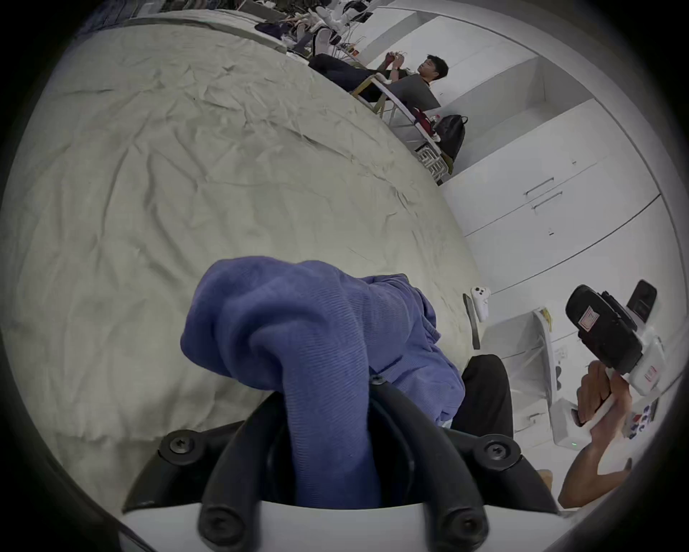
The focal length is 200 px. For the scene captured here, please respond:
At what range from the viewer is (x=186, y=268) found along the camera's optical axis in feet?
0.358

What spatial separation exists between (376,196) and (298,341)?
0.341 meters

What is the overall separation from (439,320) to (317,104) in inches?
21.50

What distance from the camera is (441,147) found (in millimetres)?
1444

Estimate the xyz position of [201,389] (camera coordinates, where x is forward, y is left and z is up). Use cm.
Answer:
(8.8, 8.3, -6.6)

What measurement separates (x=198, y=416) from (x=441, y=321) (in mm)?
376

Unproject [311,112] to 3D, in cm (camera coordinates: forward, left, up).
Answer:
(32.7, 6.9, 33.8)

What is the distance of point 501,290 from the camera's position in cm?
111.0

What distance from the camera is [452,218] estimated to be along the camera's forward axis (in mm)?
962

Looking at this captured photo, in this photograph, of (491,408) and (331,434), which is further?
(491,408)

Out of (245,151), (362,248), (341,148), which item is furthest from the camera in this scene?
(341,148)

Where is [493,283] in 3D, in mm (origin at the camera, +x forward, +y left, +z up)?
(1151, -1008, -40)

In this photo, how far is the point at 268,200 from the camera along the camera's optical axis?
0.178 m

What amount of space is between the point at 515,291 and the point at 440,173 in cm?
123.0

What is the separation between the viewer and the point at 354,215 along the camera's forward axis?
272mm

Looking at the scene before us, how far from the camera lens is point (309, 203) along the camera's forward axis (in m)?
0.217

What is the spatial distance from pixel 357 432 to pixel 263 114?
0.356 meters

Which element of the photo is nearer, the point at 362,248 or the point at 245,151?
the point at 245,151

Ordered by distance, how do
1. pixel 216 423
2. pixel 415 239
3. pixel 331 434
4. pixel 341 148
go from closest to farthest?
pixel 331 434 < pixel 216 423 < pixel 341 148 < pixel 415 239

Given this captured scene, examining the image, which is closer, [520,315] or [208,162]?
[208,162]

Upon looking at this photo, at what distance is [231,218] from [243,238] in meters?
0.021

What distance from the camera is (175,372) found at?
0.082 m

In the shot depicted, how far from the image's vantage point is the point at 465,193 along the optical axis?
1.272 m
